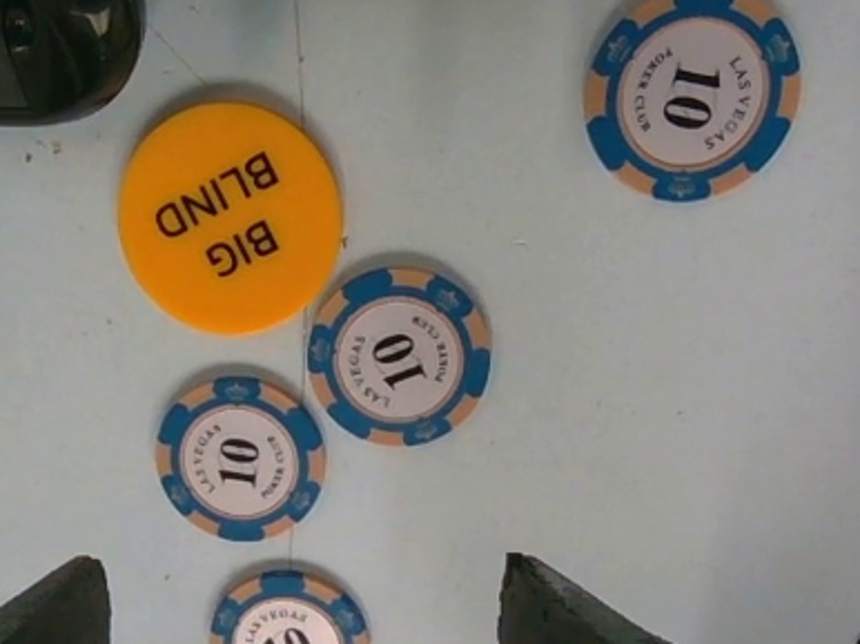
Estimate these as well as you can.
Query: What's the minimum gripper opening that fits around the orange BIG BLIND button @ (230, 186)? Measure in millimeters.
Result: It's about 48 millimeters across.
